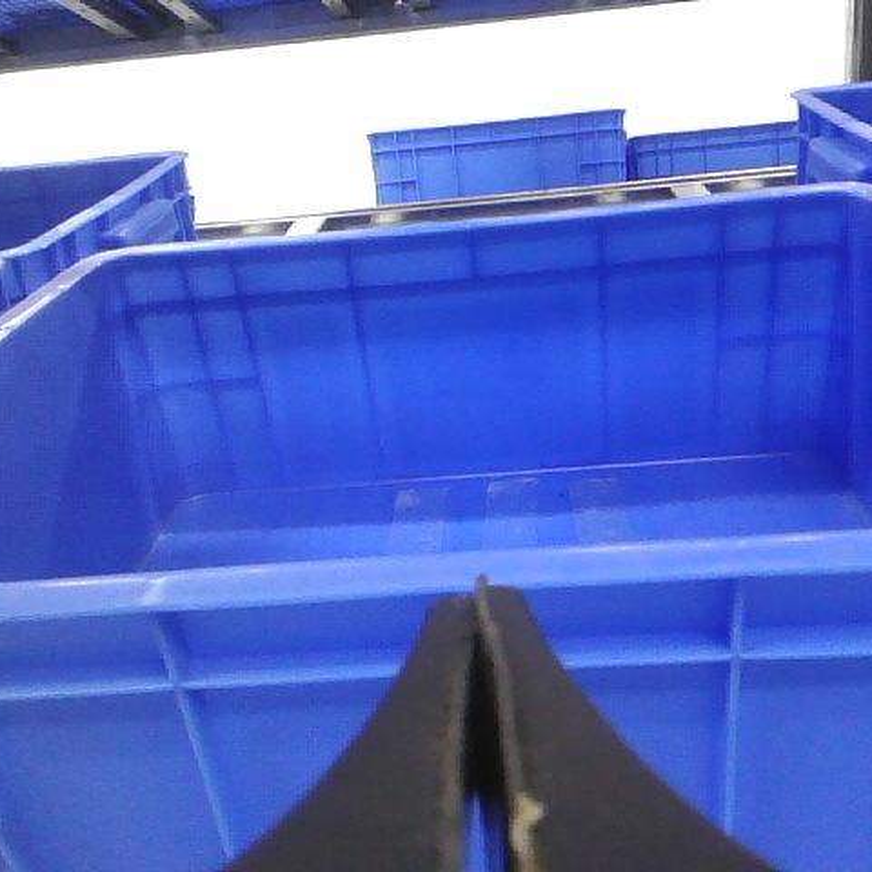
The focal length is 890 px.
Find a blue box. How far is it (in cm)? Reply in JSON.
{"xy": [716, 149], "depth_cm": 169.1}
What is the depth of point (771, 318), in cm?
49.5
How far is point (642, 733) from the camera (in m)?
0.230
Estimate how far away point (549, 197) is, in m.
1.119
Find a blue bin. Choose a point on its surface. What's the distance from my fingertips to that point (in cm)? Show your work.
Where the fingertips would meet: at (477, 658), depth ≈ 11.7 cm
Blue bin: at (560, 149), depth ≈ 142.5 cm
Forward = object depth - fingertip depth = 142.5 - 11.7 = 130.8 cm
Right of the fingertips ≈ 14.0 cm
Down from the fingertips ≈ -45.9 cm
Distance = sqrt(forward^2 + right^2 + down^2) = sqrt(130.8^2 + 14.0^2 + (-45.9)^2) = 139.3 cm
